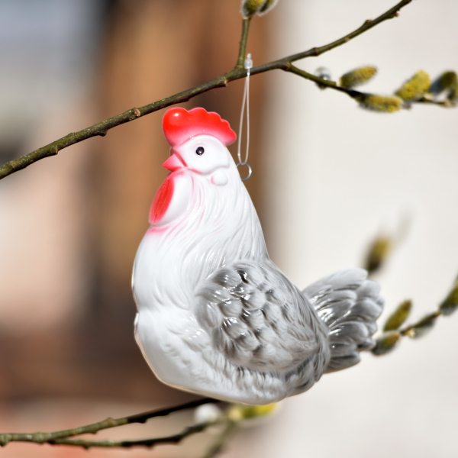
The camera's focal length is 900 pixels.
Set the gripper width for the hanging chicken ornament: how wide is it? Around 0.055 m, I'd say.
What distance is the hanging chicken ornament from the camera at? The camera is 0.203 m from the hanging chicken ornament.
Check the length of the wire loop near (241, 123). It's 0.029 m long.
